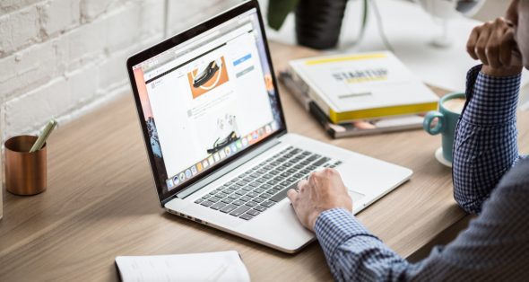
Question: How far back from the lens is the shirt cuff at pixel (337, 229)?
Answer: 154.5 cm

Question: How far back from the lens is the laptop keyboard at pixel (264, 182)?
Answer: 171.9 cm

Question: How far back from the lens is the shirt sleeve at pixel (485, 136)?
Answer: 167.1 cm

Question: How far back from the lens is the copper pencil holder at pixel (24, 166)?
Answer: 166.5 cm

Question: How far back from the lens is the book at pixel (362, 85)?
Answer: 196.1 cm

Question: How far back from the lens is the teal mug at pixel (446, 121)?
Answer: 178.8 cm

